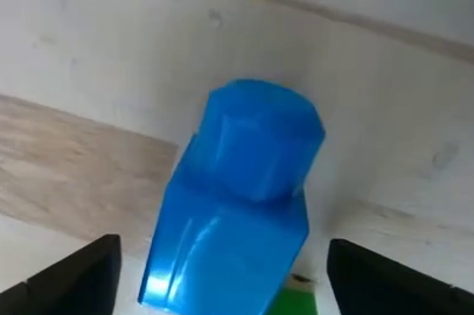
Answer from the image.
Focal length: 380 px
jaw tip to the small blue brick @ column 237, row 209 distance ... 0.035 m
